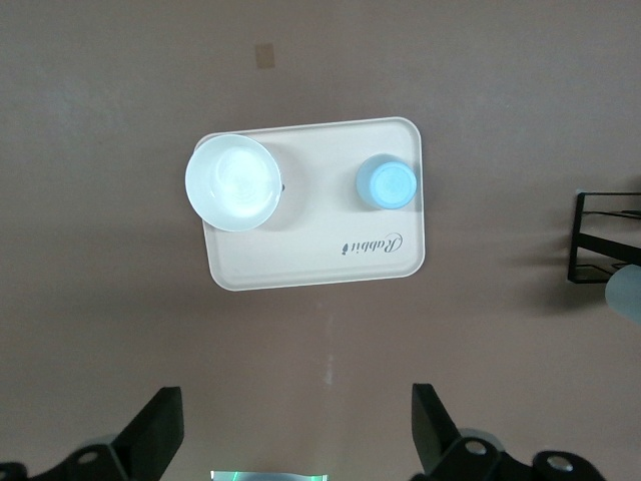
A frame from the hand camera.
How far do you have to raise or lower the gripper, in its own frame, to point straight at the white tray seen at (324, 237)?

Up 3.8cm.

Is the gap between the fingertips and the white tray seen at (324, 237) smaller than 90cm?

Yes.

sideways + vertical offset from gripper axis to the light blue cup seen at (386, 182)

Right 8.1cm; up 10.8cm.

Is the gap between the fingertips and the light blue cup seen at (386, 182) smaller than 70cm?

Yes.

